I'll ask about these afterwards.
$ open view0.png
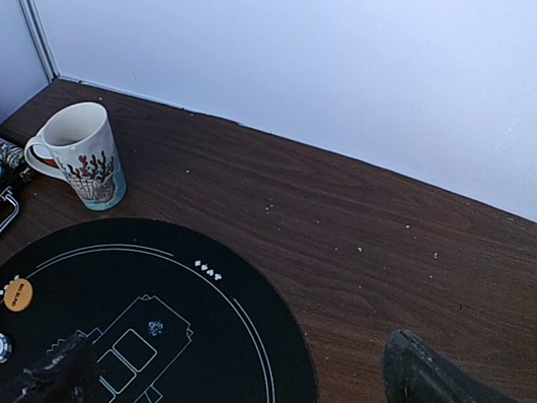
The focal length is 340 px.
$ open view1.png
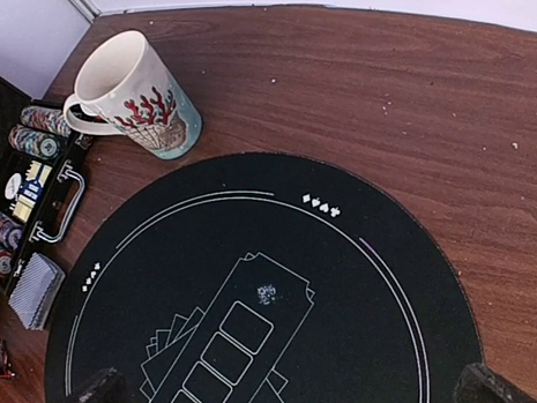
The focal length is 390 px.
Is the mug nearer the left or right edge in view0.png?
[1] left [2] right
[1] left
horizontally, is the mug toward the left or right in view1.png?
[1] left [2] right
[1] left
